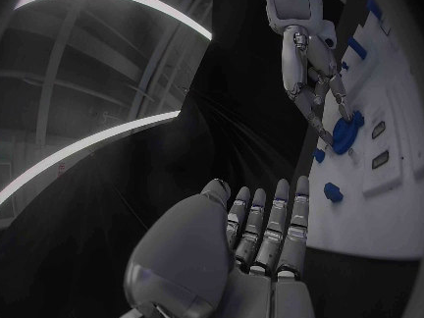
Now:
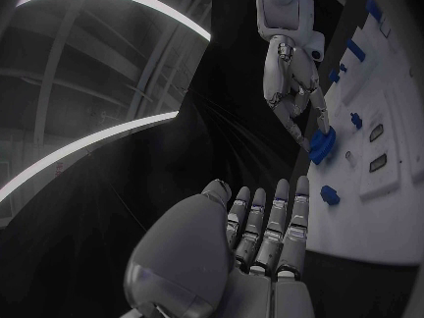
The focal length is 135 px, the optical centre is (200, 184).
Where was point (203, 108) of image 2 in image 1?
[205, 107]
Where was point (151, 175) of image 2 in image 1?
[153, 174]
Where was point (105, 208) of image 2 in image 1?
[107, 208]
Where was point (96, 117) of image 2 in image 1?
[98, 117]
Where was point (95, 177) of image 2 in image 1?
[97, 176]
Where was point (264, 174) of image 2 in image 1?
[266, 173]
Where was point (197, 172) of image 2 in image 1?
[199, 171]
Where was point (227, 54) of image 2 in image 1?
[228, 53]
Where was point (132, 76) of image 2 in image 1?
[133, 76]
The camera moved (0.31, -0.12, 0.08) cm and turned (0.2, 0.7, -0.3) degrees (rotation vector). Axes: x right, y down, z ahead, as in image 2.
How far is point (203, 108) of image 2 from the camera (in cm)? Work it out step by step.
In image 1: (205, 107)
Lens distortion: too large to triangulate
Estimated depth ≈ 133.6 cm
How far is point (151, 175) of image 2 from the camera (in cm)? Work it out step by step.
In image 1: (153, 174)
Lens distortion: small
Corrected for the turn = (153, 174) rotated by (-0.2, -0.7, 0.3) degrees = (151, 174)
Parallax in y = 174 - 175 = -1 px, too small to triangulate
Estimated depth ≈ 86.1 cm
